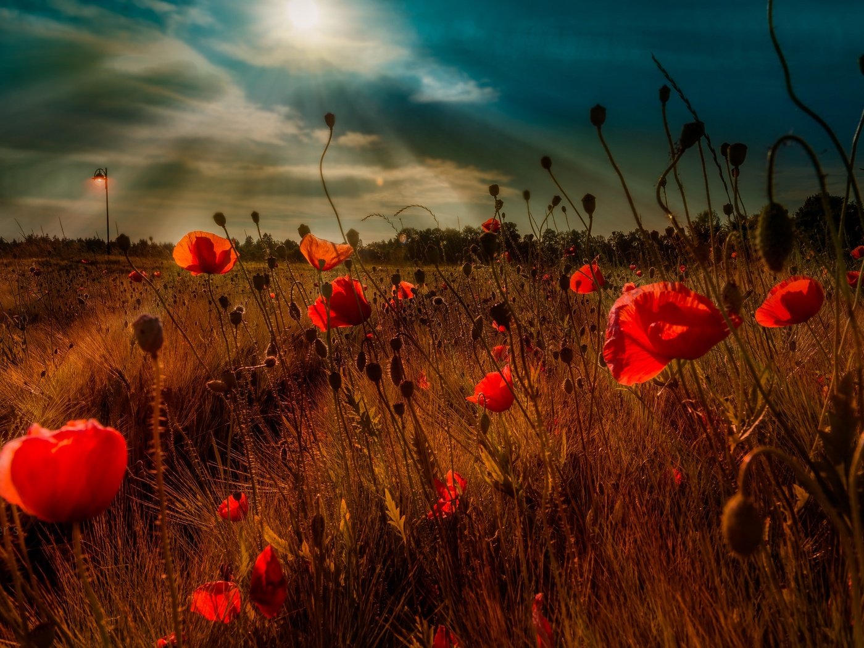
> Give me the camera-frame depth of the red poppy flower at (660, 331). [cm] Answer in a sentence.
In camera coordinates, the red poppy flower at (660, 331) has a depth of 31.2cm.
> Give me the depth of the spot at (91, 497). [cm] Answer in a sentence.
In camera coordinates, the spot at (91, 497) has a depth of 25.5cm.
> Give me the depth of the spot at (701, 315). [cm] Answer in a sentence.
In camera coordinates, the spot at (701, 315) has a depth of 30.3cm.
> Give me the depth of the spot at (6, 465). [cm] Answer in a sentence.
In camera coordinates, the spot at (6, 465) has a depth of 25.1cm.
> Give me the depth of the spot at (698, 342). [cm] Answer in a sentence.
In camera coordinates, the spot at (698, 342) has a depth of 30.5cm.
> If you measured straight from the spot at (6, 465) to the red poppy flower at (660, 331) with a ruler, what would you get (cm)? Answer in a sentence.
The spot at (6, 465) and the red poppy flower at (660, 331) sit about 28.6cm from each other.
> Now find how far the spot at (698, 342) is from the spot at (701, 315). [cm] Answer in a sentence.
The distance separating the spot at (701, 315) and the spot at (698, 342) is roughly 1.3cm.
